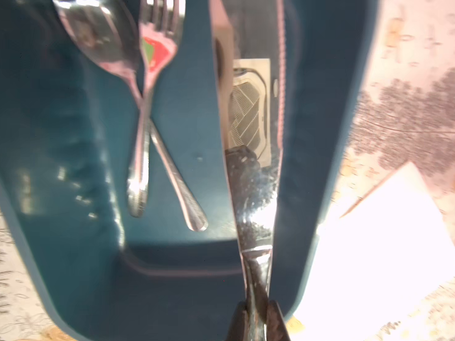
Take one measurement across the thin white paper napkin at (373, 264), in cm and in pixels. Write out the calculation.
Real size ~ 20.2 cm
Opposite edges: (302, 322), (439, 211)
Size in the image = sqrt((439 - 302)**2 + (322 - 211)**2) = 176 px
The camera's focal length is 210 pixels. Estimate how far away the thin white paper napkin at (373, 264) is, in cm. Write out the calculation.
Depth = focal length * real size / size in the image = 210 * 20.2 / 176 = 24.1 cm
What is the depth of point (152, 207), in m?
0.173
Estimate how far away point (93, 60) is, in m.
0.119
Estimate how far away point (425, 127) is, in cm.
18.5
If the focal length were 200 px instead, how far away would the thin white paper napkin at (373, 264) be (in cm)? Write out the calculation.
Depth = focal length * real size / size in the image = 200 * 20.2 / 176 = 23.0 cm
